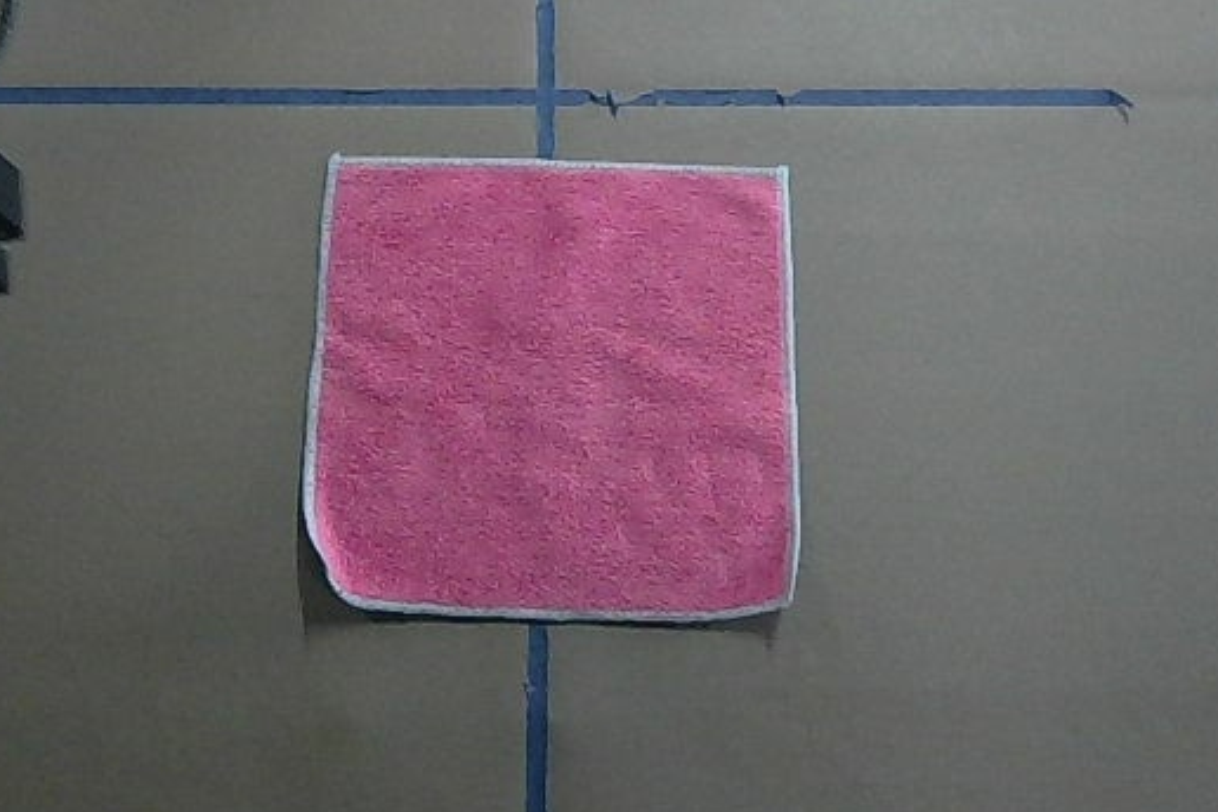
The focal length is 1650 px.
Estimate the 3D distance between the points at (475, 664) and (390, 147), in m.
0.278
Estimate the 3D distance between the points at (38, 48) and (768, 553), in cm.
47.7
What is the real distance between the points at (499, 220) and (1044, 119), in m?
0.302
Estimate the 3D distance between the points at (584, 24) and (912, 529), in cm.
32.6
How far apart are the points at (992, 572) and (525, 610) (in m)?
0.230
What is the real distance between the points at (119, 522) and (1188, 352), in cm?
54.9
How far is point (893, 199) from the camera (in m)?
0.881
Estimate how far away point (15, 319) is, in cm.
85.3
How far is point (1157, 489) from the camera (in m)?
0.822
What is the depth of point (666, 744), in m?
0.779
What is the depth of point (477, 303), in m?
0.851
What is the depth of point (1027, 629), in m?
0.797
